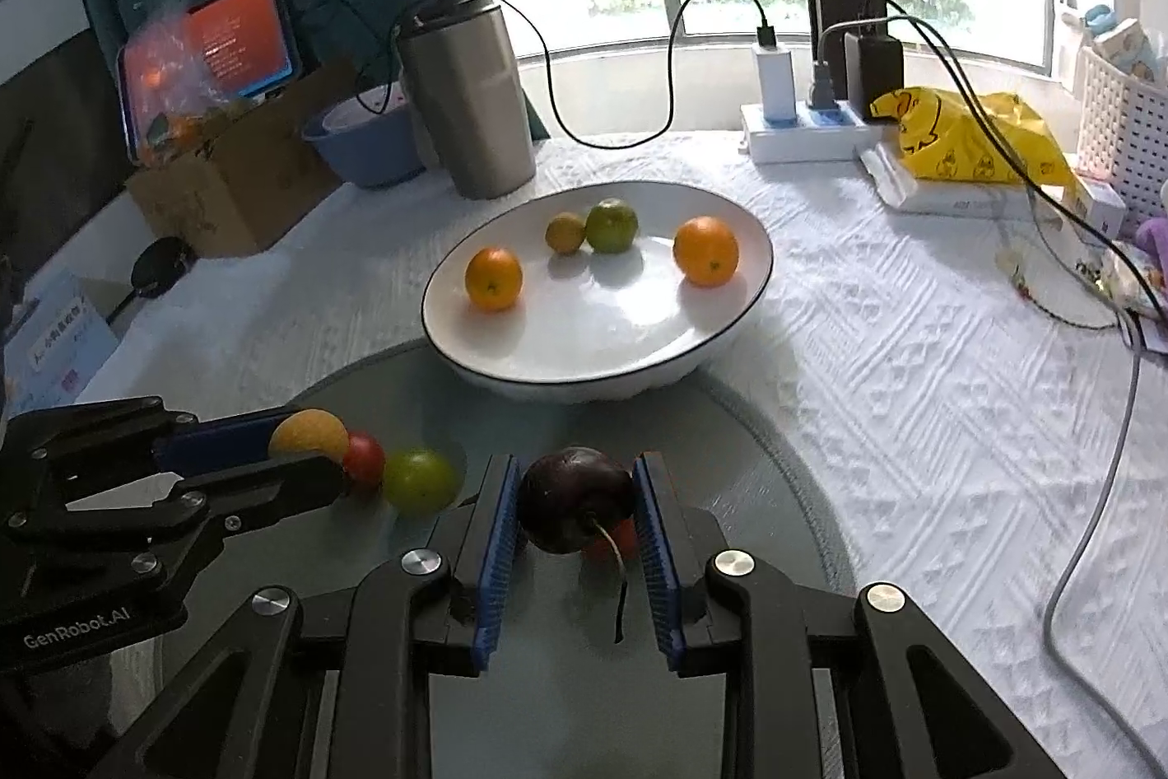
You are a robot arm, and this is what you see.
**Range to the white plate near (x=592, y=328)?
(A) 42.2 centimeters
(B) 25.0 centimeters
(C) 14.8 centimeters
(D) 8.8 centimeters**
(B)

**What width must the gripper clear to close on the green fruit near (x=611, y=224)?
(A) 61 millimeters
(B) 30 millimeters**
(B)

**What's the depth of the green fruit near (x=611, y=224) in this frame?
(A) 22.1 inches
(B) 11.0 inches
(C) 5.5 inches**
(B)

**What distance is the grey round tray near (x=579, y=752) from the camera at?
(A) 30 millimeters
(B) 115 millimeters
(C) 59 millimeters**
(B)

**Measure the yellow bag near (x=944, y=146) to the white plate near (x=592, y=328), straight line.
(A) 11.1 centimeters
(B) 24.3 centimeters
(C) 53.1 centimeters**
(B)

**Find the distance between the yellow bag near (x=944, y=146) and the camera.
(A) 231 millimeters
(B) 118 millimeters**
(A)

